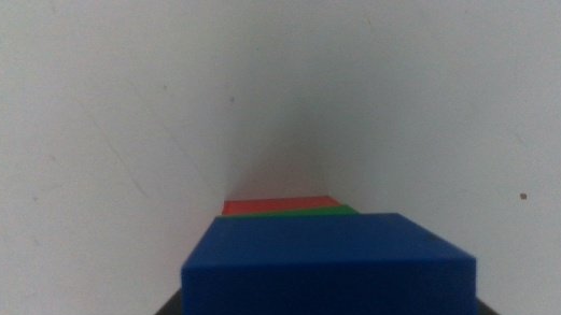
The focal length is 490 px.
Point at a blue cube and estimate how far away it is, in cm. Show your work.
Position in the image: (328, 299)
Opposite edges: (183, 300), (475, 300)
Span in the image = 475 − 183 = 292 px
Real span ≈ 5.4 cm
Distance = focal length × real span / span in the image = 490 × 5.4 / 292 = 9.1 cm
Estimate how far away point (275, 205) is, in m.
0.221
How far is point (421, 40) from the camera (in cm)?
22.7
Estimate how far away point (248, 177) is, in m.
0.221
